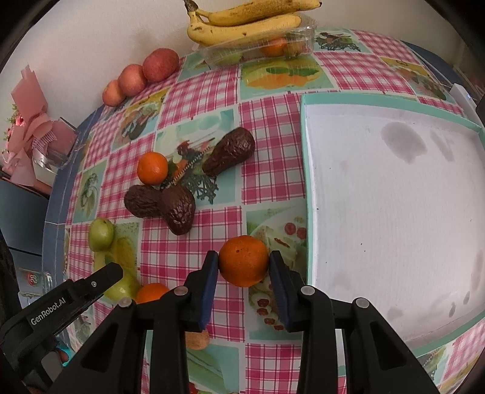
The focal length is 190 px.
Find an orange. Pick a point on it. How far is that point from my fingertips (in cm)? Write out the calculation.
Where the fingertips would meet: at (243, 259), depth ≈ 12.9 cm
Orange: at (243, 256), depth ≈ 11.4 cm
Forward = object depth - fingertip depth = 11.4 - 12.9 = -1.5 cm
Right of the fingertips ≈ 0.0 cm
Down from the fingertips ≈ -0.6 cm
Total distance = sqrt(forward^2 + right^2 + down^2) = sqrt((-1.5)^2 + 0.0^2 + (-0.6)^2) = 1.6 cm
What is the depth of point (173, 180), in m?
0.199
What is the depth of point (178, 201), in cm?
15.5
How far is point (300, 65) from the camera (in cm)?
18.9
